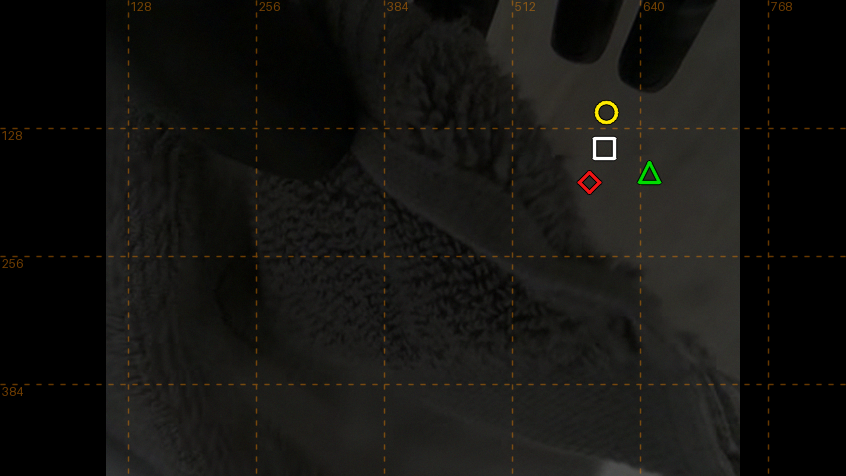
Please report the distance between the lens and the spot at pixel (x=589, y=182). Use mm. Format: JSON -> {"result_mm": 640}
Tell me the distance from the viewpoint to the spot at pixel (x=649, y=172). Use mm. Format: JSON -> {"result_mm": 610}
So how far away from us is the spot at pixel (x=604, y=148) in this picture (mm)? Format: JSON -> {"result_mm": 630}
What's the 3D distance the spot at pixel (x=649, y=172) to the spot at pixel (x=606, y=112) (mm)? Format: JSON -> {"result_mm": 70}
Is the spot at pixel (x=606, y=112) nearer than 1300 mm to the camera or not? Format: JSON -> {"result": true}
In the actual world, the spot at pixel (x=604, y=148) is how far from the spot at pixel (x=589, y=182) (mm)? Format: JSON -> {"result_mm": 34}
